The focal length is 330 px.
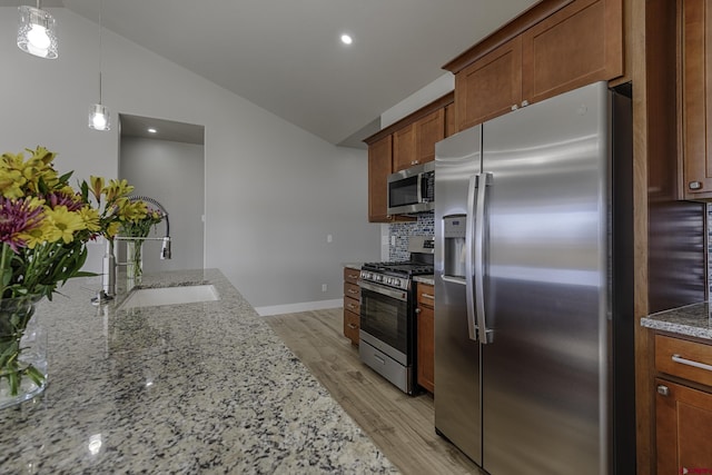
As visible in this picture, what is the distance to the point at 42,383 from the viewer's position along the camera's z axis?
65 cm

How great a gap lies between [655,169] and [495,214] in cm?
62

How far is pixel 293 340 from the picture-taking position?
391cm

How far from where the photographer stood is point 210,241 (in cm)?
462

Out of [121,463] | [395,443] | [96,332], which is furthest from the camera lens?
[395,443]

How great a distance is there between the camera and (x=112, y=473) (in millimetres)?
435

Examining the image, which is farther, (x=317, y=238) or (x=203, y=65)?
(x=317, y=238)

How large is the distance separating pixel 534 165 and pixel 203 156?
517 cm

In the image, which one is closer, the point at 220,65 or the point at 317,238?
the point at 220,65

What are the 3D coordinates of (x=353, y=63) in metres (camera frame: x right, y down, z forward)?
(-0.03, -1.73, 3.33)

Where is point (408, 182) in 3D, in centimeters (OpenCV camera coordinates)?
(49, -50, 309)

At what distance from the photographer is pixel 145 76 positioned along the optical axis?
13.7 feet

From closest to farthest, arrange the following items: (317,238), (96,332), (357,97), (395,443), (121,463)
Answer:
(121,463) → (96,332) → (395,443) → (357,97) → (317,238)

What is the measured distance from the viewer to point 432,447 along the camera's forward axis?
1970mm

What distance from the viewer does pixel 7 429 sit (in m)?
0.52

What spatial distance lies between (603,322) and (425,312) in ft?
4.31

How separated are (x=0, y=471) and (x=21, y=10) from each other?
6.75 ft

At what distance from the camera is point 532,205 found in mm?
1490

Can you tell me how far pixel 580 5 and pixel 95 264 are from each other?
4.86 m

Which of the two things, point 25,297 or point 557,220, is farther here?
point 557,220

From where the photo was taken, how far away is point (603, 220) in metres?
1.26

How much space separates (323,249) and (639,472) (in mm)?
4534

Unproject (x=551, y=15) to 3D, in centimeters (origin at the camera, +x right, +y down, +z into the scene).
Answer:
(96, -109, 164)
